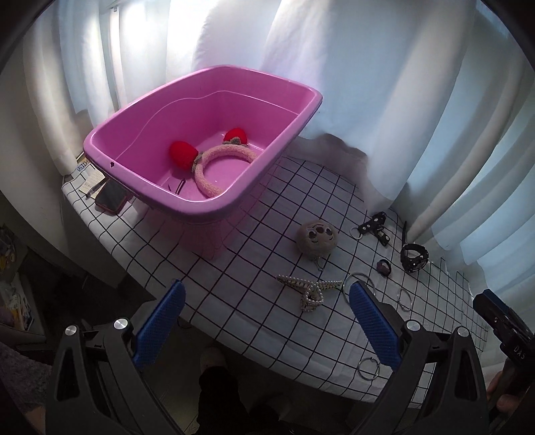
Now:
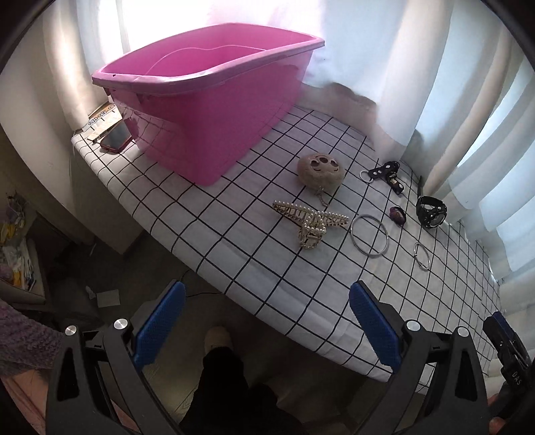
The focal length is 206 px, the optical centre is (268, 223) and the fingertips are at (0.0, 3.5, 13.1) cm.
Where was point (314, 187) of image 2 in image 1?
[311, 255]
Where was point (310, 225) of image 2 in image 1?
[311, 298]
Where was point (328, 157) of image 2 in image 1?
[323, 224]
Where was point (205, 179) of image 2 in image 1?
[212, 253]
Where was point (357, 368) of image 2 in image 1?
[352, 396]
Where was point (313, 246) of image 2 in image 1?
[312, 310]
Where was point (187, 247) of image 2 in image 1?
[206, 320]
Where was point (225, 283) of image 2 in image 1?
[242, 347]
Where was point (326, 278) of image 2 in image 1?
[324, 334]
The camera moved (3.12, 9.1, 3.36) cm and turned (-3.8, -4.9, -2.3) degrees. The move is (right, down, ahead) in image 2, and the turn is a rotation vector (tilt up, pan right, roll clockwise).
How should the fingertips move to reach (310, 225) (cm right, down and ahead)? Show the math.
In image 1: (311, 298)
Lens distortion: too large to triangulate
Estimated depth: about 27.1 cm
Right of the camera: about 5.7 cm
Down from the camera: about 0.3 cm
Offset = (right, down, depth) - fingertips = (5.7, 0.3, 27.1) - (0.0, 3.5, 13.1) = (5.7, -3.2, 14.0) cm
Between the fingers? no
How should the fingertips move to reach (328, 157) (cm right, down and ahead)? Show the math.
In image 1: (323, 224)
Lens distortion: too large to triangulate
Estimated depth: about 30.6 cm
Right of the camera: about 9.6 cm
Down from the camera: about -10.6 cm
Offset = (right, down, depth) - fingertips = (9.6, -10.6, 30.6) - (0.0, 3.5, 13.1) = (9.6, -14.1, 17.5) cm
Between the fingers? no
